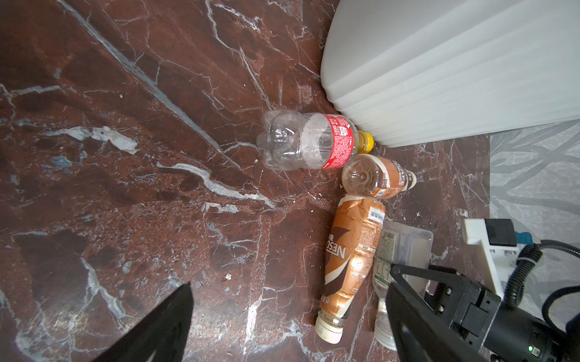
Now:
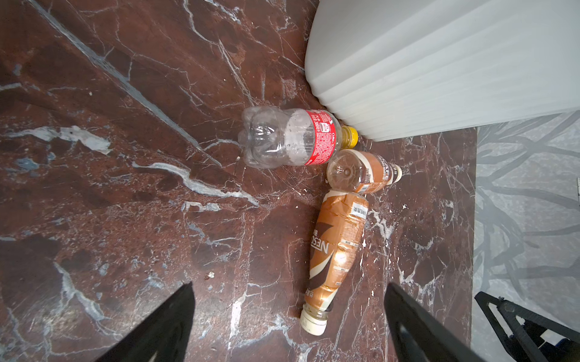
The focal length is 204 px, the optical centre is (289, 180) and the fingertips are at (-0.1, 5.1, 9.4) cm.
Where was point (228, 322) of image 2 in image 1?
[243, 325]
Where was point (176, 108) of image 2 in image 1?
[198, 111]
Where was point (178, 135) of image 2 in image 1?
[200, 137]
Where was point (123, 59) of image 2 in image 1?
[152, 65]
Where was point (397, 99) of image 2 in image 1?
[413, 104]
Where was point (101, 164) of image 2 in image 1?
[128, 164]
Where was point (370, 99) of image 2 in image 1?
[386, 105]
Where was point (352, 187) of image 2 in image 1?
[368, 191]
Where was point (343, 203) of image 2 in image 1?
[359, 207]
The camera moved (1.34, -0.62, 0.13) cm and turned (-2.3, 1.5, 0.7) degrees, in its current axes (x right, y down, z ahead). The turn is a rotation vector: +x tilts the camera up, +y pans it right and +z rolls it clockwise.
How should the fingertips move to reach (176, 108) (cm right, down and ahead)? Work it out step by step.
Match in image 1: (198, 111)
Lens distortion: small, but non-square pixels can throw off triangulation
Depth by eye ≈ 20.2 cm
Right of the camera ≈ -11.2 cm
Down from the camera ≈ -6.7 cm
Offset = (right, down, depth) - fingertips = (-11.2, -6.7, 20.2) - (-0.1, 5.1, 9.4) = (-11.1, -11.8, 10.8) cm
Between the fingers? no
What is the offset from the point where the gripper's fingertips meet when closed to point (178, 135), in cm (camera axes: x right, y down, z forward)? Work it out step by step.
Match in image 1: (200, 137)
Lens distortion: small
With the camera's turn undone = (200, 137) rotated by (2.3, -1.5, -0.7) degrees = (192, 129)
Parallax in x = 192 - 178 = 14 px
Pixels from centre = 192 - 289 = -97 px
Depth = (focal length × move right - pixels from centre × move ahead) / parallax = (204 × 1.34 - (-97) × 0.13) / 14 = (273.36 - (-12.61)) / 14 = 285.97 / 14 = 20.4 cm
Right of the camera ≈ -11.1 cm
Down from the camera ≈ -4.2 cm
Offset = (right, down, depth) - fingertips = (-11.1, -4.2, 20.4) - (-0.1, 5.1, 9.4) = (-11.0, -9.3, 11.0) cm
Between the fingers? no
